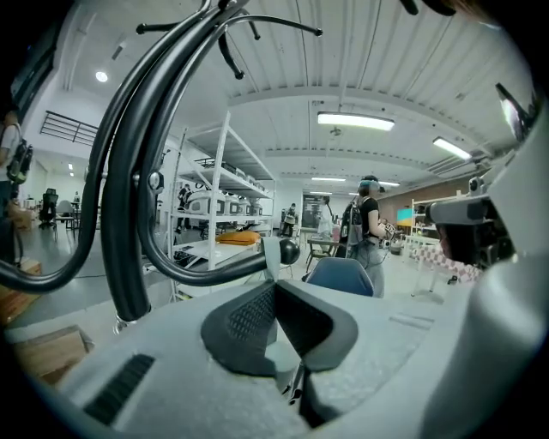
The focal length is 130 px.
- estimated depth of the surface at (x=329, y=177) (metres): 4.33
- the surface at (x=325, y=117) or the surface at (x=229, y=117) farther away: surface at (x=325, y=117)
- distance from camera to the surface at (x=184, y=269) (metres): 0.08
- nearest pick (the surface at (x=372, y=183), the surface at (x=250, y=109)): surface at (x=372, y=183)
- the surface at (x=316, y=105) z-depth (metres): 1.67
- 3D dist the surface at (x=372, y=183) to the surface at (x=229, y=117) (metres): 1.53
